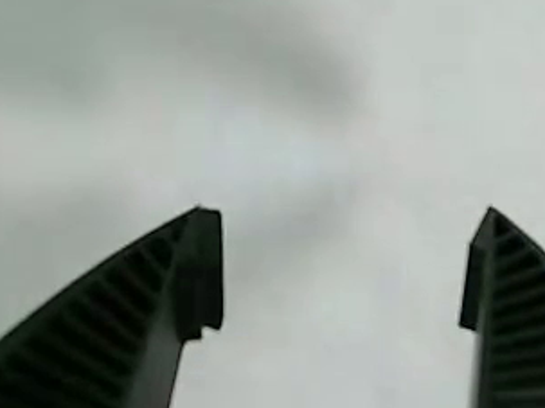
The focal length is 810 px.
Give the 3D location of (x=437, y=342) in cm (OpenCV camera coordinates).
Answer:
(3.5, 2.9, 17.8)

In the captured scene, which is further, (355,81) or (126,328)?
(355,81)

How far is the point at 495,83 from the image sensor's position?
14.3 centimetres

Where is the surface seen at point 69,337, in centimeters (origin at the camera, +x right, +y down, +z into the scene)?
(-2.5, 1.6, 10.2)

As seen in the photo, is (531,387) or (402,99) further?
(402,99)

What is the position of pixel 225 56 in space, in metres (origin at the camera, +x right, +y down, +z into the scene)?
(-0.008, -0.026, 0.140)

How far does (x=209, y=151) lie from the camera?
0.151 metres

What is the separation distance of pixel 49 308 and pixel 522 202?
0.308 ft

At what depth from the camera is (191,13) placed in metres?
0.135

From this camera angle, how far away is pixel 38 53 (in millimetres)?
139

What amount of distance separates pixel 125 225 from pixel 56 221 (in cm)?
1.3

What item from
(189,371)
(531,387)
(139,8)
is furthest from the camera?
(189,371)

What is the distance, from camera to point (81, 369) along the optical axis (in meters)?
0.097

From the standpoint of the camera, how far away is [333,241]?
0.163 m

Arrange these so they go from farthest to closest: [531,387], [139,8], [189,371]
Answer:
[189,371], [139,8], [531,387]

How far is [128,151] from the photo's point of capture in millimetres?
151

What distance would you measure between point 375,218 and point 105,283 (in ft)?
0.214

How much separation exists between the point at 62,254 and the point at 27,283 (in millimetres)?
11

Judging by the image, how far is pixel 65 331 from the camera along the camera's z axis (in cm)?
10.2

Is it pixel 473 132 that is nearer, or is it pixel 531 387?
pixel 531 387

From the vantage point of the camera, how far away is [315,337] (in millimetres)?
177

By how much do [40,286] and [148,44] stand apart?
5.9 cm

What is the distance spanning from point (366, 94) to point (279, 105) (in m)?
0.016
